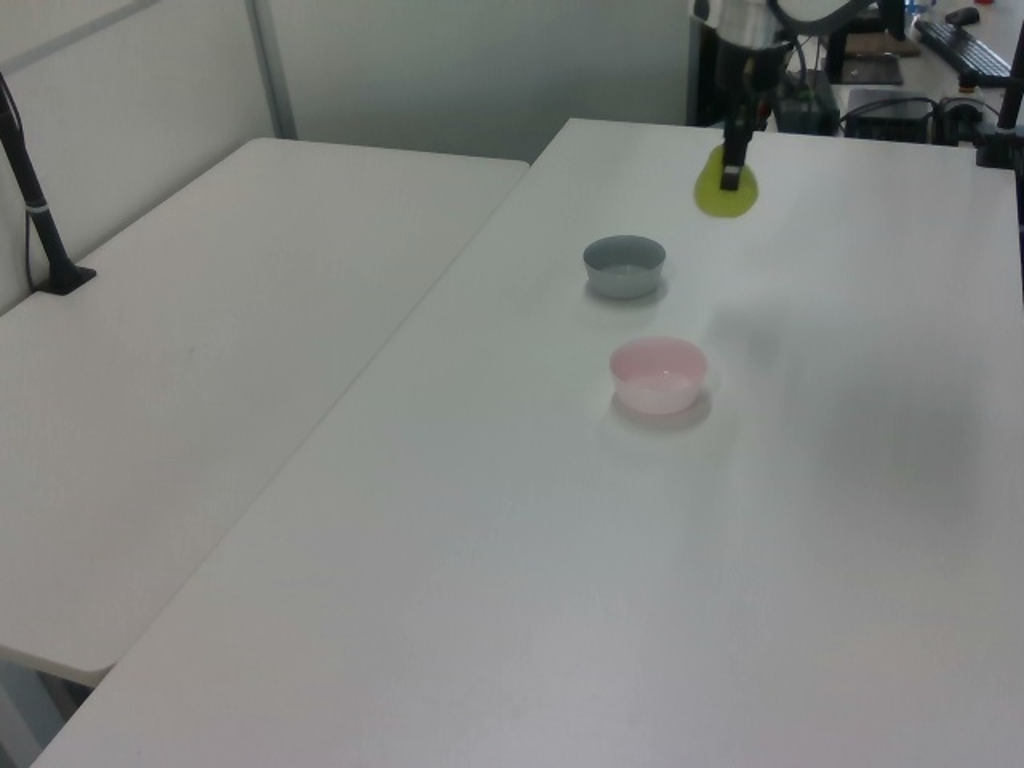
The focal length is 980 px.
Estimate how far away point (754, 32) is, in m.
1.06
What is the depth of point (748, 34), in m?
1.07
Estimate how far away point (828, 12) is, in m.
0.93
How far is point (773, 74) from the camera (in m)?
1.10
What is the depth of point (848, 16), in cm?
92.8
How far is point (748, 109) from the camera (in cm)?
112.1
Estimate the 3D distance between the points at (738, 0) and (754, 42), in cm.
4.7
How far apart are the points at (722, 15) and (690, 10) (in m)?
0.07
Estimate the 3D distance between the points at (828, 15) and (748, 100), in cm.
19.3
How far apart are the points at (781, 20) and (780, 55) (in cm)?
13.3
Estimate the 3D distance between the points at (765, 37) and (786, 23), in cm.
10.7
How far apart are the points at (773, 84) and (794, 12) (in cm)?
17.8
